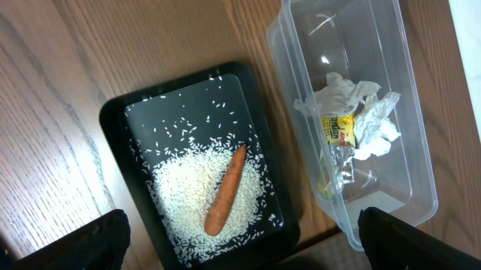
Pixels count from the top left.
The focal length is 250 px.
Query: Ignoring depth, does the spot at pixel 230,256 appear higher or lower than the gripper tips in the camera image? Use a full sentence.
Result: In the camera image, the spot at pixel 230,256 appears lower than the gripper tips.
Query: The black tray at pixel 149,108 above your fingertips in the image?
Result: Yes.
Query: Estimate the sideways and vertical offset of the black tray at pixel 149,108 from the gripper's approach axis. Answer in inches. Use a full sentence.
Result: In the gripper frame, pointing the fingers straight at the black tray at pixel 149,108 calls for a shift of 4.8 in to the left and 1.4 in down.
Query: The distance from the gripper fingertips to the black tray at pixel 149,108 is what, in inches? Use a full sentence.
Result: The separation between the fingertips and the black tray at pixel 149,108 measures 10.4 in.
